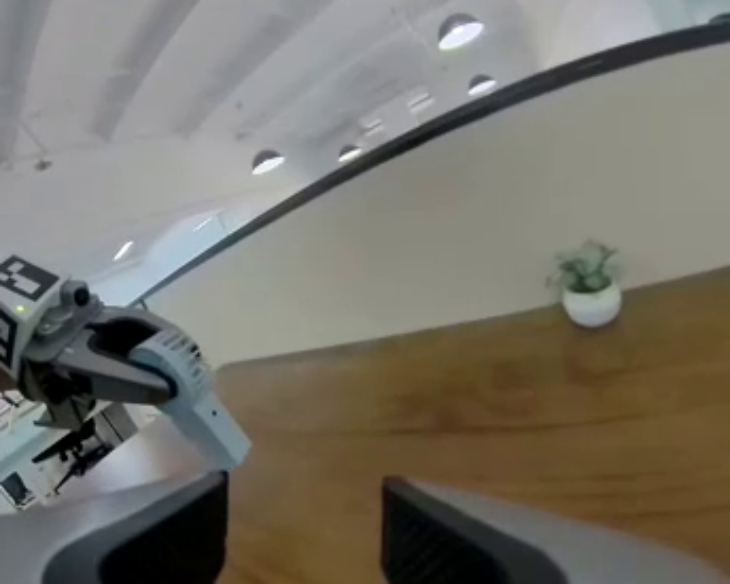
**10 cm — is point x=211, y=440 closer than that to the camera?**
Nope

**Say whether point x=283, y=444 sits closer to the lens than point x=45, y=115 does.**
Yep

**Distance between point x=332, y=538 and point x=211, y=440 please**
12.8 cm

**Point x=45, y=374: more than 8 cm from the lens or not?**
Yep

